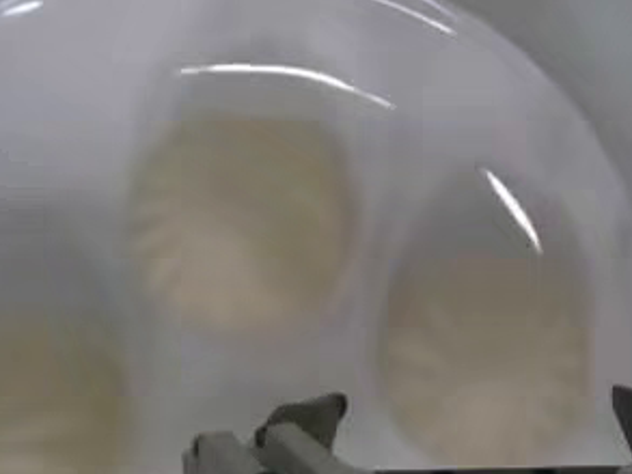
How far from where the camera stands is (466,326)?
0.880 ft

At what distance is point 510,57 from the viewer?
0.263m

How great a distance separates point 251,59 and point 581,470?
191 mm

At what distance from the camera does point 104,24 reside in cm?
27.4

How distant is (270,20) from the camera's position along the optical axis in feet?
0.899

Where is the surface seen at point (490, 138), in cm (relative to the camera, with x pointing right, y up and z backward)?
(6.8, 3.8, -27.0)

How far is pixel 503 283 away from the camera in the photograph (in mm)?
269

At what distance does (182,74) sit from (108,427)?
0.430ft

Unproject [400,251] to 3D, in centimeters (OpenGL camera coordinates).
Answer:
(3.3, -0.5, -27.3)

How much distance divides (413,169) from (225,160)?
7.1 centimetres

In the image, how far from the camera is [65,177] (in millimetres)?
281

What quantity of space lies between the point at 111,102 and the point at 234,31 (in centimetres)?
5.1

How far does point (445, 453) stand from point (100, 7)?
0.205m

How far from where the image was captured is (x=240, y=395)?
0.893 feet

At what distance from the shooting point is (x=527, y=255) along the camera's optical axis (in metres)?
0.268

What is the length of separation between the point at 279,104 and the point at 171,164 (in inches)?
1.80

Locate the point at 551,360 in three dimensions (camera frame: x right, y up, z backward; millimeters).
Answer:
(91, -48, -264)

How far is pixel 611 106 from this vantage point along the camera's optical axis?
0.278 m
